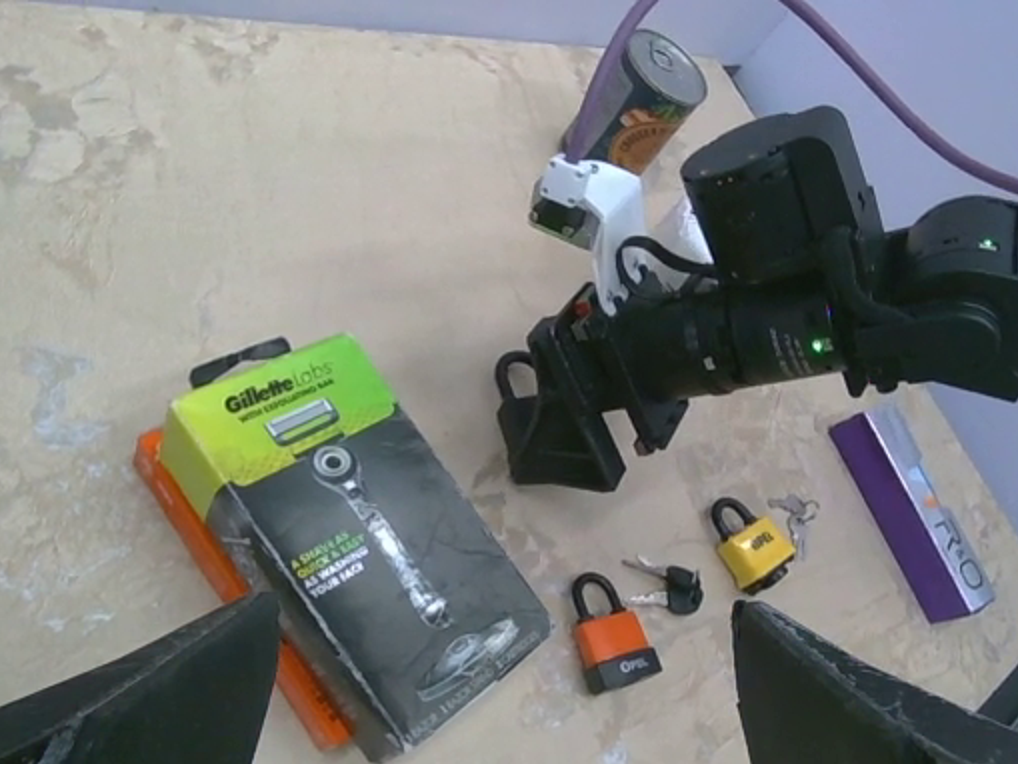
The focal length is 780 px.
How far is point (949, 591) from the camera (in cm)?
63.5
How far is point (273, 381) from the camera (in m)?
0.361
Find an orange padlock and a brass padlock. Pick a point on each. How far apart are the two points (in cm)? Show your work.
Orange padlock: at (619, 655), depth ~ 46.0 cm
Brass padlock: at (757, 555), depth ~ 54.5 cm
Difference in the image plane ~ 11.6 cm
Depth difference = 54.5 - 46.0 = 8.5 cm
Distance = sqrt(difference in the image plane**2 + depth difference**2) = sqrt(11.6**2 + 8.5**2) = 14.4 cm
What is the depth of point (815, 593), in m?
0.598
